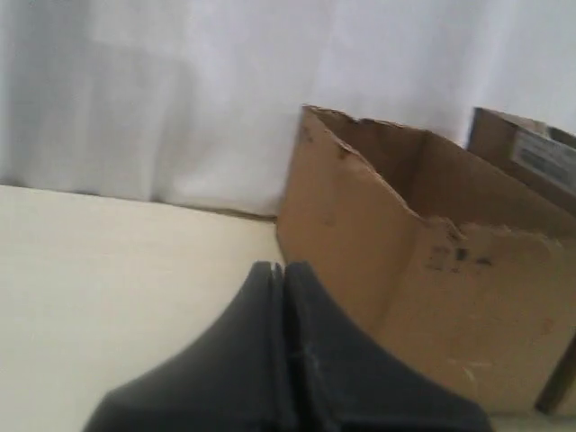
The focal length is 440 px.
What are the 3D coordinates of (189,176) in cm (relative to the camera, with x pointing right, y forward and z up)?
(-15.0, 68.3, 2.9)

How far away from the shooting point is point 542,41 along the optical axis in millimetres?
720

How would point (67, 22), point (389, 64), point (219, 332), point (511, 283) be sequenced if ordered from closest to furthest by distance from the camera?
point (219, 332), point (511, 283), point (67, 22), point (389, 64)

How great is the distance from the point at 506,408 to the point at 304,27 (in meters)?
0.529

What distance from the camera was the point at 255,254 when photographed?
2.045 feet

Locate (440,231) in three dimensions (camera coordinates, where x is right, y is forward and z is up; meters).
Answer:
(0.122, 0.352, -0.028)

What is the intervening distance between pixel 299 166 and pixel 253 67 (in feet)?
0.521

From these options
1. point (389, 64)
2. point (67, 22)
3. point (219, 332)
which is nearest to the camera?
point (219, 332)

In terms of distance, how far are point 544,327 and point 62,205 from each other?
61.3 cm

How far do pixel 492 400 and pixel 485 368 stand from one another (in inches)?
1.90

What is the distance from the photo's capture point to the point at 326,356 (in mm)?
72

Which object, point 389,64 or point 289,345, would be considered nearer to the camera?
point 289,345

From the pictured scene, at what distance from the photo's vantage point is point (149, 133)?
64.1 cm

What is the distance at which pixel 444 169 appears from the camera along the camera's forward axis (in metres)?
0.642

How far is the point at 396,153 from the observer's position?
2.270ft

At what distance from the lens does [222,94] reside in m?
0.641

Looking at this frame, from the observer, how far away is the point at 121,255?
1.824 ft

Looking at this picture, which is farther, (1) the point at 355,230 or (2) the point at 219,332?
(1) the point at 355,230

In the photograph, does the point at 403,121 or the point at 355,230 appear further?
the point at 403,121

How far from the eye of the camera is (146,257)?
1.841 ft

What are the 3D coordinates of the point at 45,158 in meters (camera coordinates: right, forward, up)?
(-0.340, 0.632, 0.052)

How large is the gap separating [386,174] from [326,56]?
204 mm
